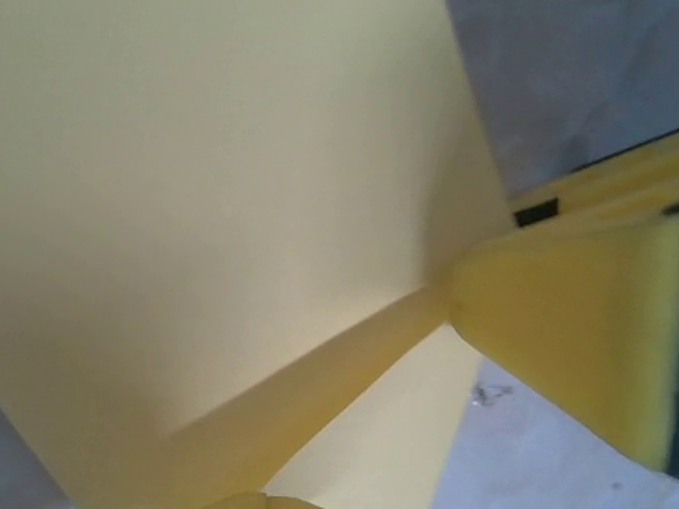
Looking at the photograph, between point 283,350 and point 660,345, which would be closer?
point 660,345

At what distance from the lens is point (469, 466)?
0.482ft

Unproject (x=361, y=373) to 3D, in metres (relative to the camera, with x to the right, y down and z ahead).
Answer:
(0.004, 0.024, 0.126)

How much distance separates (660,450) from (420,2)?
89mm

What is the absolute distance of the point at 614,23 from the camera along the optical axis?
0.156 metres

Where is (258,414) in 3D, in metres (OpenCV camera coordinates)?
(-0.015, 0.030, 0.115)

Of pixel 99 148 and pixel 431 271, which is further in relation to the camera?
pixel 431 271

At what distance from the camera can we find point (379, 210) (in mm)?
125

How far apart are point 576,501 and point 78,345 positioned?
0.136m

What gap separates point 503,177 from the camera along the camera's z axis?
143 millimetres

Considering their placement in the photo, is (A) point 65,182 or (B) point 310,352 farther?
(B) point 310,352

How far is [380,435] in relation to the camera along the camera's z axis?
0.130 m

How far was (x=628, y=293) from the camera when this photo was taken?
3.38 inches

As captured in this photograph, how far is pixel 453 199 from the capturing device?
0.439ft

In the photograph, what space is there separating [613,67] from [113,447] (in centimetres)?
13.9

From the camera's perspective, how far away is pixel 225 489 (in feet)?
0.370

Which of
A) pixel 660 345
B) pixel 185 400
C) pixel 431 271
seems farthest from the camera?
pixel 431 271

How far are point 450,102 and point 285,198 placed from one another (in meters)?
0.042

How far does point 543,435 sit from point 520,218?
0.061 m

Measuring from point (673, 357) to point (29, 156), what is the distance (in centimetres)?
9.4

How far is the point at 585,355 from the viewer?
0.092 metres

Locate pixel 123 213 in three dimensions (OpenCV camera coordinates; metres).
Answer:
(-0.035, -0.007, 0.100)

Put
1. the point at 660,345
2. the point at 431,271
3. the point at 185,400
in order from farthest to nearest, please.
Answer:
the point at 431,271 → the point at 185,400 → the point at 660,345
